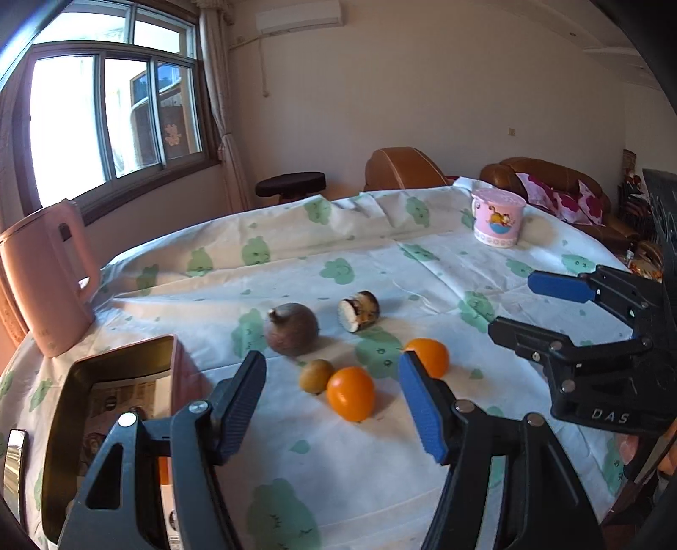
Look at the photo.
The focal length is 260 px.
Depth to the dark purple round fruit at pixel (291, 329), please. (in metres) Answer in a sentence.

From where the picture was taken, the dark purple round fruit at pixel (291, 329) is about 0.208 metres away.

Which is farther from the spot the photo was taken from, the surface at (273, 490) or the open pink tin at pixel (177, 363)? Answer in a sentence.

Of the surface at (273, 490) and the open pink tin at pixel (177, 363), the one with the larger depth is the open pink tin at pixel (177, 363).

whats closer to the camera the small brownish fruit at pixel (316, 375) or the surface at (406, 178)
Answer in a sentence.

Of the two, the small brownish fruit at pixel (316, 375) and the surface at (406, 178), the one nearest the camera is the small brownish fruit at pixel (316, 375).

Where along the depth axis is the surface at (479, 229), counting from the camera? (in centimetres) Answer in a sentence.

From where the picture was taken, the surface at (479, 229) is about 39.4 centimetres away.

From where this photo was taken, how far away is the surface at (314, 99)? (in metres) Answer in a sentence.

From the viewpoint of this photo, the surface at (314, 99) is 1.931 metres away.

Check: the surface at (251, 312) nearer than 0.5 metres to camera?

yep

